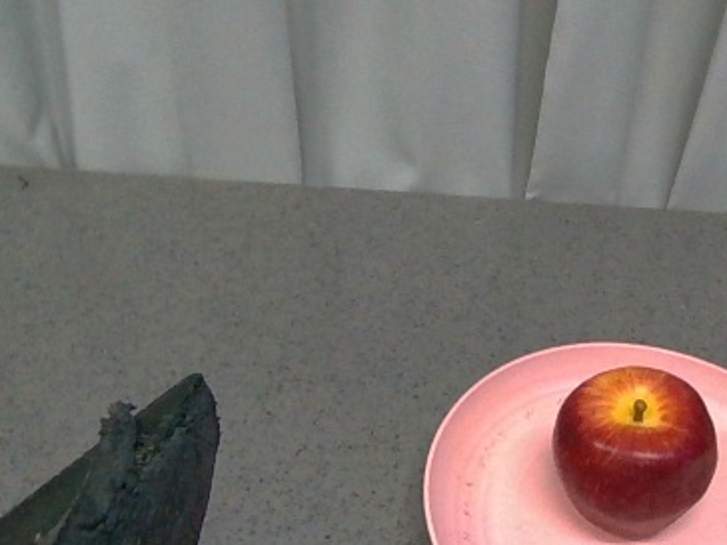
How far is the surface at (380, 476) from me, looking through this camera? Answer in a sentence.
The depth of the surface at (380, 476) is 0.442m.
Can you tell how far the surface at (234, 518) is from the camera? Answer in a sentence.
The estimated depth of the surface at (234, 518) from the camera is 0.424m.
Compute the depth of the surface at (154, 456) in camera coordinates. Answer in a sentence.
The surface at (154, 456) is at a depth of 0.085m.
